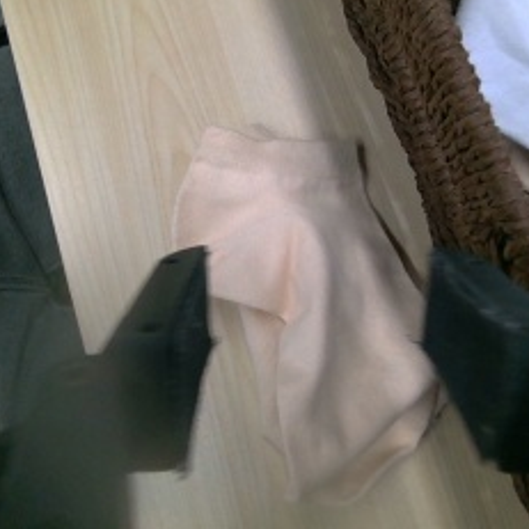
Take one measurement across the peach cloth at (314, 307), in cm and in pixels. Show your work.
True span ≈ 15.0 cm
Opposite edges: (237, 134), (386, 469)
Apparent span = √((386 − 237)² + (469 − 134)²) = 367 px
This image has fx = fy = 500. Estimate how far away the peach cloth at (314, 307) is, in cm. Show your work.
Depth = focal length × true span ÷ apparent span = 500 × 15.0 ÷ 367 = 20.4 cm
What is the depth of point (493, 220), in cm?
10.8
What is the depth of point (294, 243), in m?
0.197
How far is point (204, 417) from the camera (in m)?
0.223
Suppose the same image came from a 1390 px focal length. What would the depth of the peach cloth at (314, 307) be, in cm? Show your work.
Depth = focal length × true span ÷ apparent span = 1390 × 15.0 ÷ 367 = 56.8 cm
